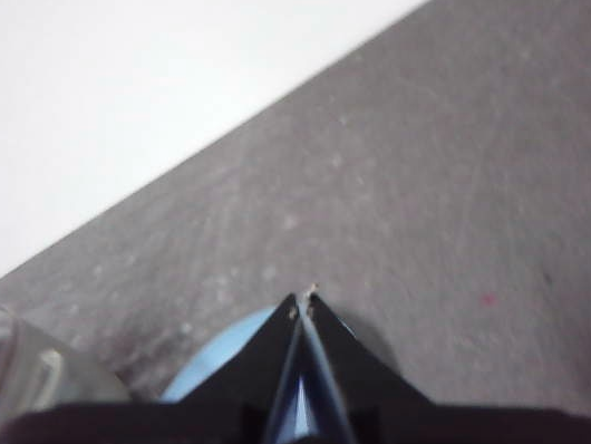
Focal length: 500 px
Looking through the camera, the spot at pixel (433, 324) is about 326 millimetres away.
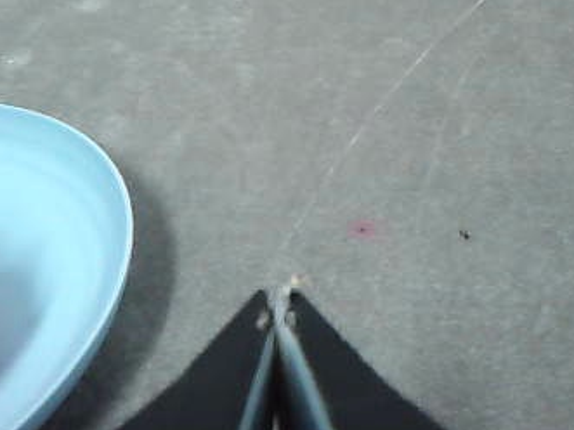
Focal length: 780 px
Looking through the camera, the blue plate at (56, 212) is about 300 millimetres away.
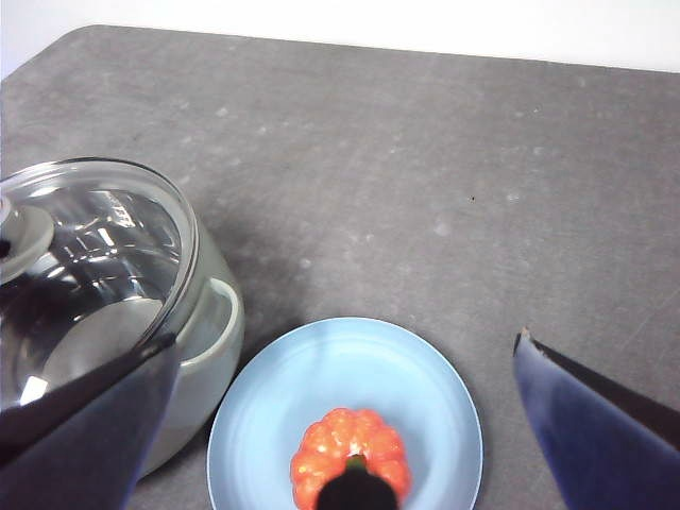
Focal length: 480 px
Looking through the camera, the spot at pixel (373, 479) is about 128 millimetres away.
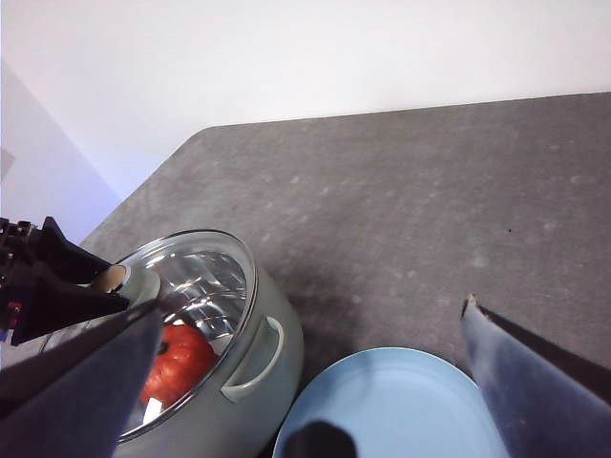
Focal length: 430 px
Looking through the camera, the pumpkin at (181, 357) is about 412 millimetres away.
